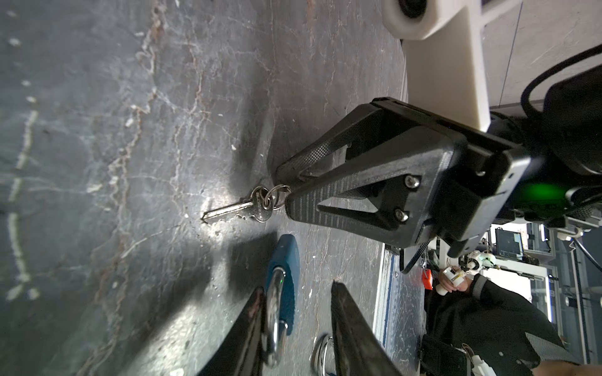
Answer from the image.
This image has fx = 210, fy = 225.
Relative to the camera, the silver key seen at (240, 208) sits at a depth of 11.3 cm.
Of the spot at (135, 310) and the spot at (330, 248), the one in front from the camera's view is the spot at (135, 310).
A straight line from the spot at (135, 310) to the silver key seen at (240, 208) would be 5.5 cm long.
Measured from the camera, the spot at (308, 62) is 16.2 cm away.
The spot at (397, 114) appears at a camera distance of 12.6 cm.
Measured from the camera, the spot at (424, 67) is 11.7 cm away.
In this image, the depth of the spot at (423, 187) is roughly 10.7 cm.
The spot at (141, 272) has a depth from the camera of 7.9 cm.
